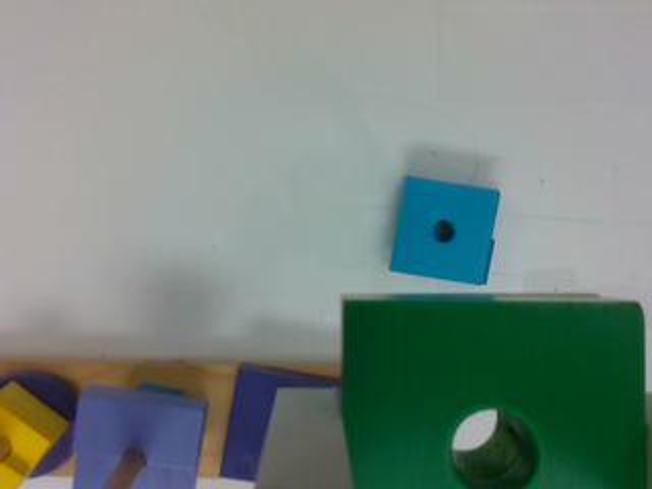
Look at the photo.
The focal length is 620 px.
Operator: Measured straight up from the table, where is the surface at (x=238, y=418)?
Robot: Its height is 3.4 cm.
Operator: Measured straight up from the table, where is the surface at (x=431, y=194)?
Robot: It's 2.5 cm up.
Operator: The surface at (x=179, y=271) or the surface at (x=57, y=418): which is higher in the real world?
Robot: The surface at (x=57, y=418) is higher.
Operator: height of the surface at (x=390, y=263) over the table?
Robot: Its height is 2.3 cm.
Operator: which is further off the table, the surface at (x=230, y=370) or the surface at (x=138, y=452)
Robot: It's the surface at (x=138, y=452).
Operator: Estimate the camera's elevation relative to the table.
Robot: The camera is at 47.5 cm.
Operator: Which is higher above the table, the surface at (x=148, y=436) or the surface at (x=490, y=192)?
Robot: It's the surface at (x=148, y=436).
